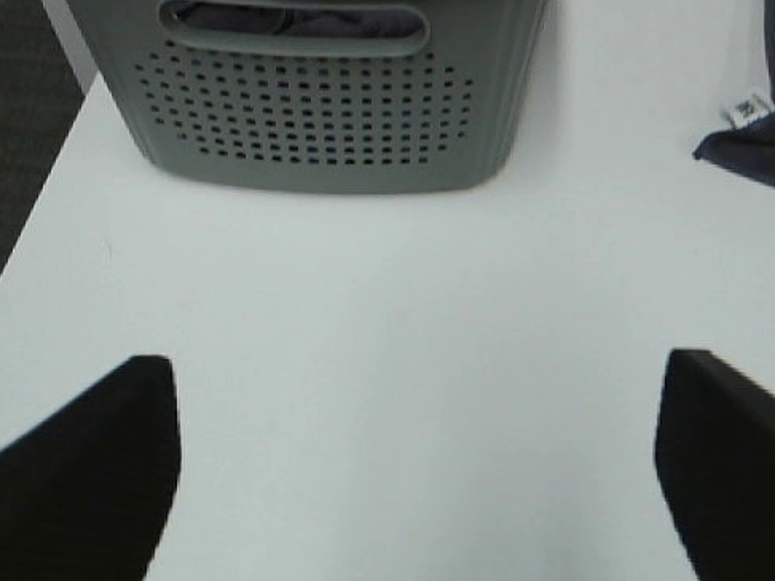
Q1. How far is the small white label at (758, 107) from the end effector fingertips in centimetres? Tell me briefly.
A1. Looks like 44.4 cm.

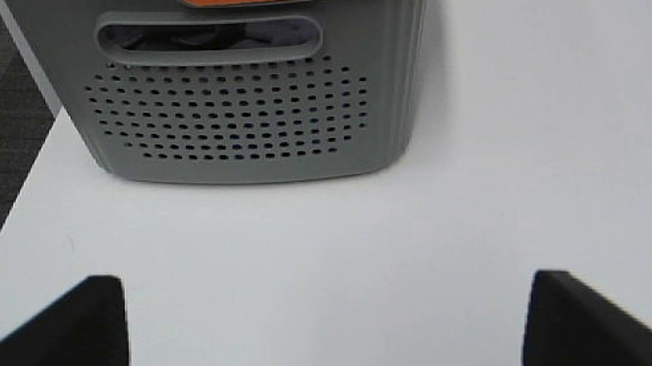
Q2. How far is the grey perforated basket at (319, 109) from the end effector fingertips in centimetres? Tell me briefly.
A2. Looks like 28.3 cm.

